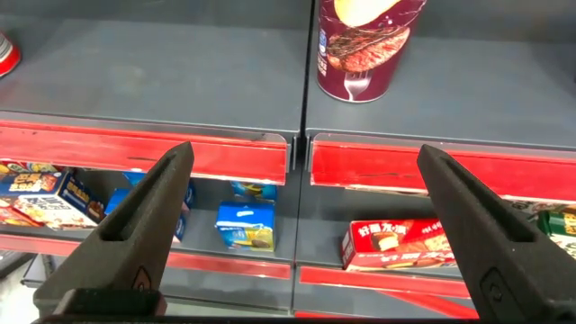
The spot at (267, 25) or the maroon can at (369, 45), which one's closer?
The maroon can at (369, 45) is in front.
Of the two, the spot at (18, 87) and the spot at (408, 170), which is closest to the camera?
That would be the spot at (408, 170).
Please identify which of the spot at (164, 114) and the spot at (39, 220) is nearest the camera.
That's the spot at (164, 114).
